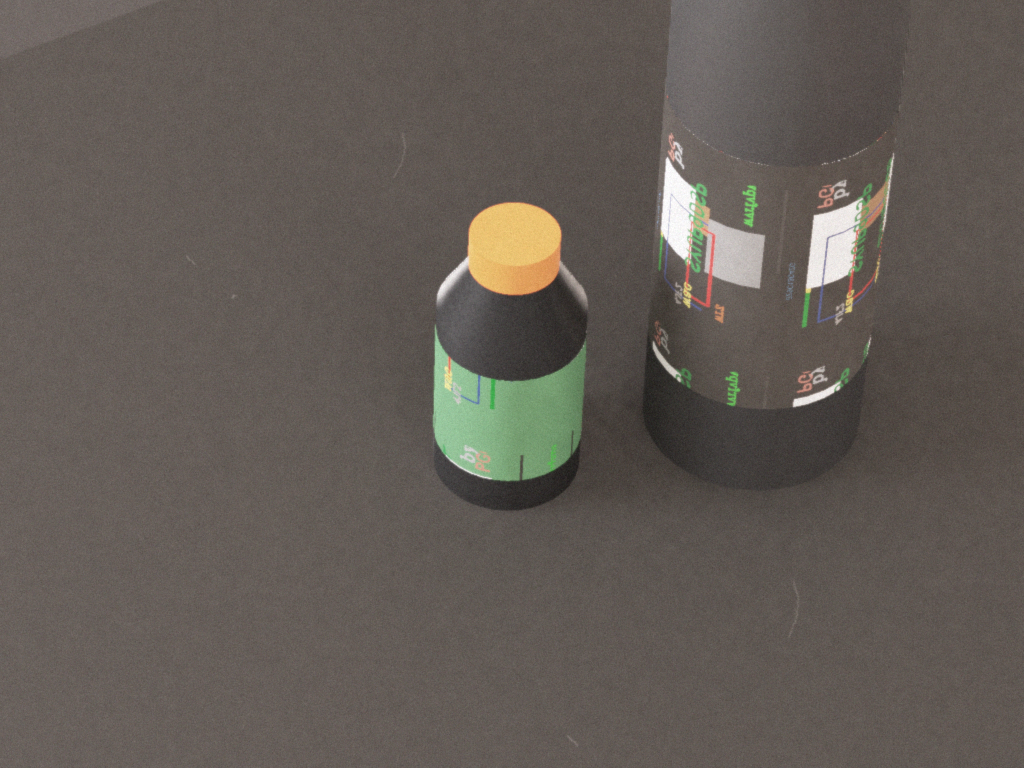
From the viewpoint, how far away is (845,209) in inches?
51.91

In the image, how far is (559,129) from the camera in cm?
153.1

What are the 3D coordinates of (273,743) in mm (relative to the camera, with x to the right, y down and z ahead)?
(-77, 116, 1320)

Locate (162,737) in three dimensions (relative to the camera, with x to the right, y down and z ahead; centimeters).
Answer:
(-11.3, 11.4, 132.0)

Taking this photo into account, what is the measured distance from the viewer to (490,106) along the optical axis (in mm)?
1539

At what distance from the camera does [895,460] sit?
4.646 ft

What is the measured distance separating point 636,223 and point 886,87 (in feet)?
0.718

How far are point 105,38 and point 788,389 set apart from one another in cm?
34.0

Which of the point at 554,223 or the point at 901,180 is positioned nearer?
the point at 554,223

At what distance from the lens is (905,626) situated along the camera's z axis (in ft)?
4.470

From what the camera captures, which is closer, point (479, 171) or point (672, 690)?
point (672, 690)

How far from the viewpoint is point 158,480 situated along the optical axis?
1.400 metres

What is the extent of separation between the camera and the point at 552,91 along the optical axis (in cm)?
154.6

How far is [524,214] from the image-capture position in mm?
1343

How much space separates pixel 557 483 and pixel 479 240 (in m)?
0.104

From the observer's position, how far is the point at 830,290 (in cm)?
134.3

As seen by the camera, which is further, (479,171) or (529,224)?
(479,171)

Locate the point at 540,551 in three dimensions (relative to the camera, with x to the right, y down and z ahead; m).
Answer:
(0.010, 0.057, 1.382)

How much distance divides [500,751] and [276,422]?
6.50 inches

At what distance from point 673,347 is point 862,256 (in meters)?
0.075

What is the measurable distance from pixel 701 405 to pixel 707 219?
8.4cm
